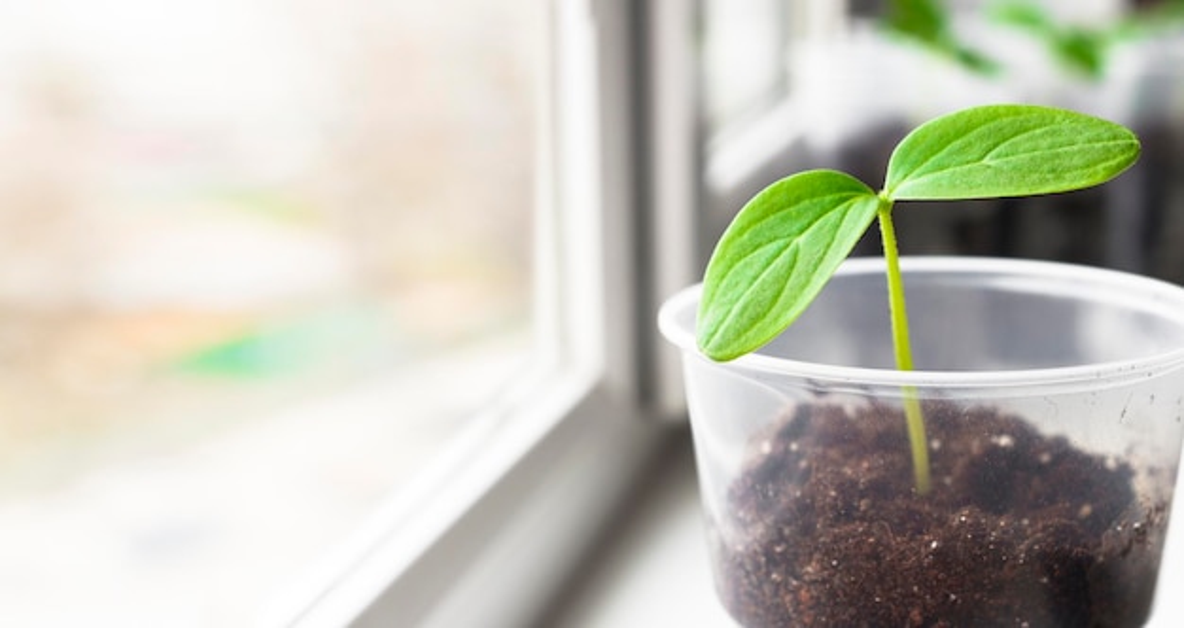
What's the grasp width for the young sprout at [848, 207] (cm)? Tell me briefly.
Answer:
The young sprout at [848, 207] has a width of 6.6 centimetres.
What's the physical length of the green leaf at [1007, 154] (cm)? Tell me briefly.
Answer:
The true length of the green leaf at [1007, 154], not its pixel size, is 3.6 centimetres.
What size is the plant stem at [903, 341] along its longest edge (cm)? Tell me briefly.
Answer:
End to end, the plant stem at [903, 341] spans about 4.5 centimetres.
